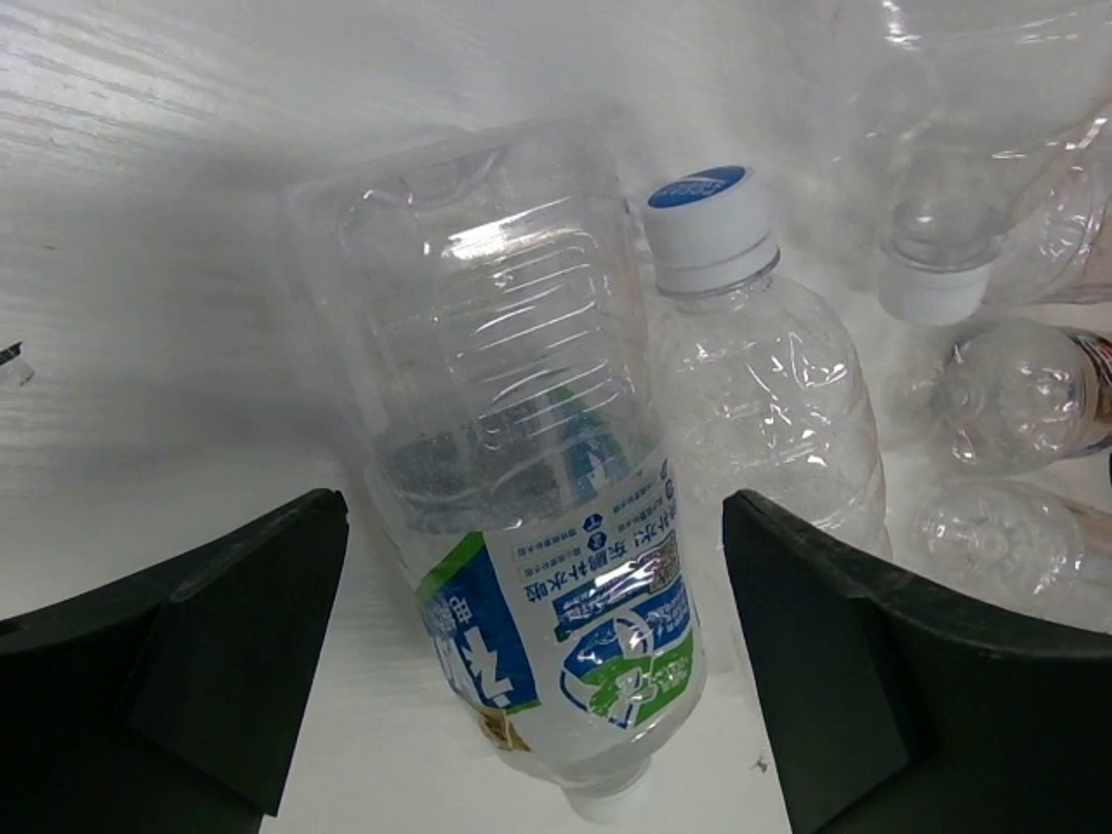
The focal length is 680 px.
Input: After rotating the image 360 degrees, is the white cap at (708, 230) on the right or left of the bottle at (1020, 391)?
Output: left
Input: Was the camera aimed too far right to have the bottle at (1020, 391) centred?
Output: no
